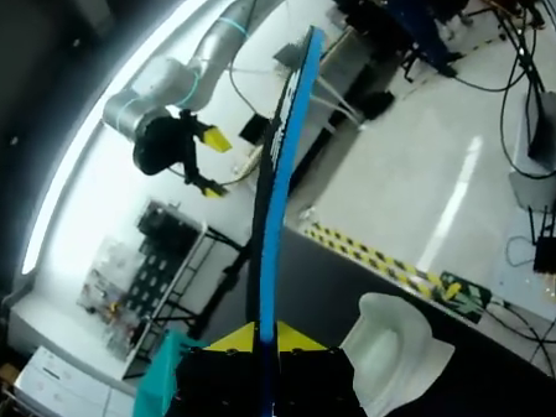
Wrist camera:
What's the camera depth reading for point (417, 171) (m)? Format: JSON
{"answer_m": 1.57}
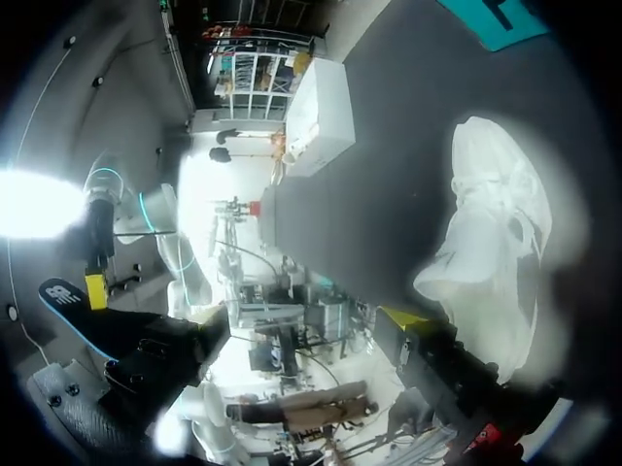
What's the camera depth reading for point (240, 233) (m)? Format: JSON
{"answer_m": 4.35}
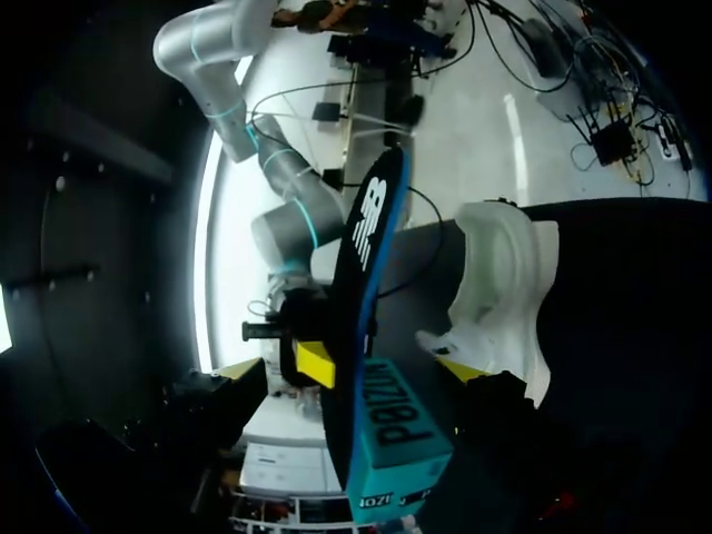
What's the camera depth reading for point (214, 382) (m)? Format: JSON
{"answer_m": 0.07}
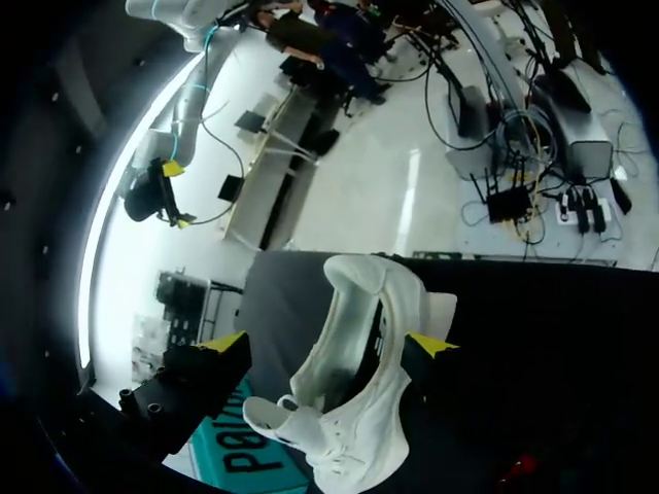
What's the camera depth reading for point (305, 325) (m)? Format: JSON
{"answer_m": 0.37}
